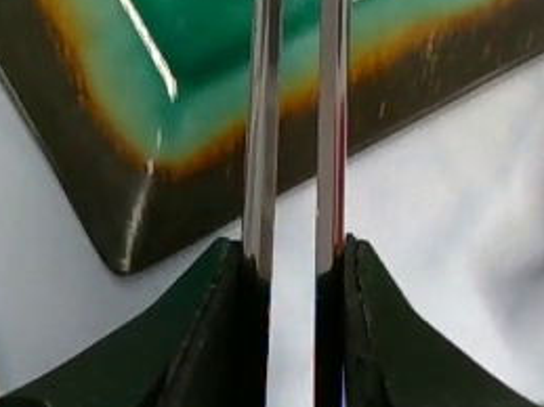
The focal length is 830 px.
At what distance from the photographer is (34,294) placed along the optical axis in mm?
278

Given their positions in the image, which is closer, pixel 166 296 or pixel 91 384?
pixel 91 384

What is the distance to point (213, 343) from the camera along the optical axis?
0.320 feet

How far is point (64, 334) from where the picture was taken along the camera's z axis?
0.917ft

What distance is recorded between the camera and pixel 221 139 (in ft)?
0.854

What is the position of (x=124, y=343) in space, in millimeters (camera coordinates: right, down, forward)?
(-17, 16, 97)

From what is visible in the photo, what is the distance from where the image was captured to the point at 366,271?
0.409 ft

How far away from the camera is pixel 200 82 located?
0.262 metres

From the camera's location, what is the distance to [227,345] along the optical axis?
0.349ft

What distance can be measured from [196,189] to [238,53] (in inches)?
1.79

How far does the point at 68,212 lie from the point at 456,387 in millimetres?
211

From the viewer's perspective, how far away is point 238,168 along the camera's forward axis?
0.259m

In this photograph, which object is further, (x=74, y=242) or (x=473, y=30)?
(x=74, y=242)

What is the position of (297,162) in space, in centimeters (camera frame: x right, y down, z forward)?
(0.8, -1.3, 25.9)

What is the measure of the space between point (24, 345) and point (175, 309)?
189mm

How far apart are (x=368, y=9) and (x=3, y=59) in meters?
0.114

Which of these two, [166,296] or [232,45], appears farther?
[232,45]

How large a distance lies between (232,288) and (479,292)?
0.178 metres

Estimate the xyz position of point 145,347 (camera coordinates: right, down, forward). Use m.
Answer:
(-0.014, 0.016, 0.096)

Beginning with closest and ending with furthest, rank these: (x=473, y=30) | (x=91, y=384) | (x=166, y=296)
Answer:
(x=91, y=384) → (x=166, y=296) → (x=473, y=30)

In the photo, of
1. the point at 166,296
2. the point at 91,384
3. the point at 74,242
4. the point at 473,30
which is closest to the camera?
the point at 91,384

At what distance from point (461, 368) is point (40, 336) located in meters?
0.216

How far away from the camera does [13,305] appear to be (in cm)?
27.9
